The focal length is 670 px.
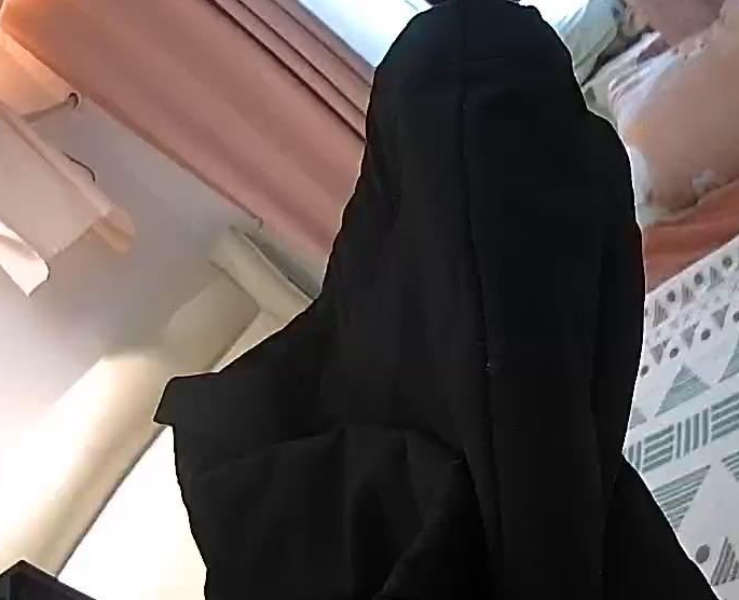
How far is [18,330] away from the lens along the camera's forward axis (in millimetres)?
1725

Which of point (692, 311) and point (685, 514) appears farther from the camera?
point (692, 311)

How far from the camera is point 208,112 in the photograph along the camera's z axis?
6.467 feet

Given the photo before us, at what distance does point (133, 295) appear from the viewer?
200.3 centimetres

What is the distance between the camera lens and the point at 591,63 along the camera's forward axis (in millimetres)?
1741

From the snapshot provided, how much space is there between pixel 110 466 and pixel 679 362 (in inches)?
55.42

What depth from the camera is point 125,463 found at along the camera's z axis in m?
1.655

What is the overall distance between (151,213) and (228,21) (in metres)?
0.724

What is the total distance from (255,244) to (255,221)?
0.075 m

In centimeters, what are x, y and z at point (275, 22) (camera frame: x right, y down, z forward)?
(-28.2, -75.4, 172.1)

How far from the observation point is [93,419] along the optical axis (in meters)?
1.693

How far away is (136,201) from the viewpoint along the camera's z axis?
220.4 cm

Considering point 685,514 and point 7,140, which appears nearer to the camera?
point 685,514

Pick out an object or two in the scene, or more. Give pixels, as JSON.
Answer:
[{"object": "garment", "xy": [496, 389]}]

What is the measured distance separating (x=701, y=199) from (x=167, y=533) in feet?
4.484

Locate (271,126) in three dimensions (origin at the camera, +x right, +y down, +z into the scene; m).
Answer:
(-0.296, -0.505, 1.919)

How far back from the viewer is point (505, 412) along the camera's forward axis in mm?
100
